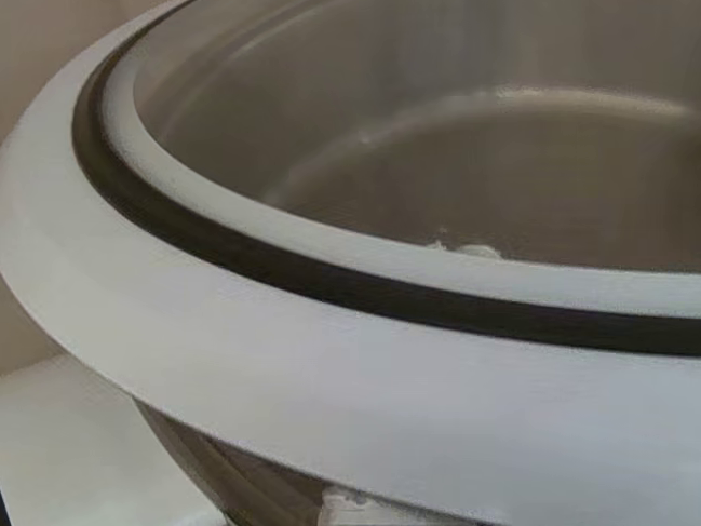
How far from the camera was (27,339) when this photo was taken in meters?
0.336

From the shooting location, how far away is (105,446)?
0.574ft

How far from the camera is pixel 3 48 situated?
0.322m

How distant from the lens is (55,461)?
172mm

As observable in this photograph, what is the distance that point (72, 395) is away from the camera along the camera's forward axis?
0.186 metres

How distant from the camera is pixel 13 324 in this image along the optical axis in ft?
1.124

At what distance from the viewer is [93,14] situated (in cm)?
33.2

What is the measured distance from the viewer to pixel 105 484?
6.67 inches

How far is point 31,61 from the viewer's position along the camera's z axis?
12.99 inches
